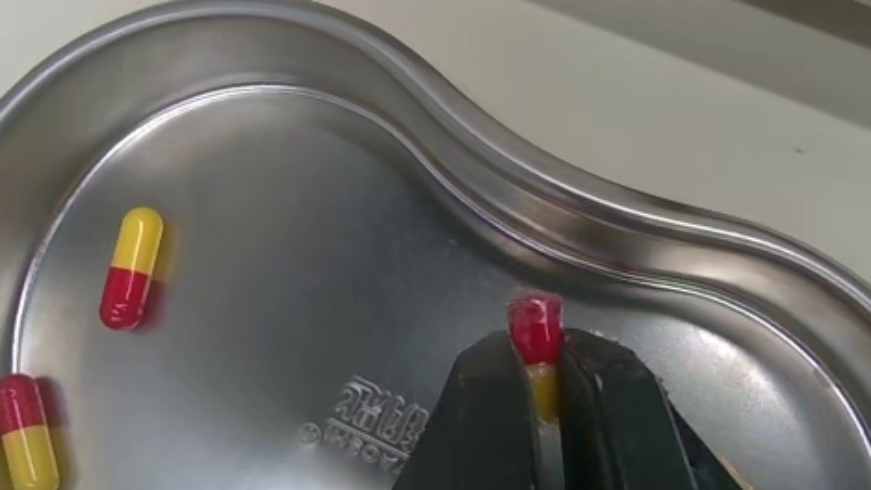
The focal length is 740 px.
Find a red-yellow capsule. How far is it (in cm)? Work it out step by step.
Pixel: (132, 264)
Opposite edges: (117, 330), (147, 209)
Size in the image = sqrt((147 - 117)**2 + (330 - 209)**2) = 125 px
Actual size ~ 2.2 cm
Depth = focal length * actual size / size in the image = 740 * 2.2 / 125 = 13.0 cm
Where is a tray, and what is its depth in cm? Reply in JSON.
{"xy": [359, 219], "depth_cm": 13.4}
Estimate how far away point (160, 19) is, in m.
0.123
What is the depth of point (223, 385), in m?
0.133
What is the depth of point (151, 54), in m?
0.127
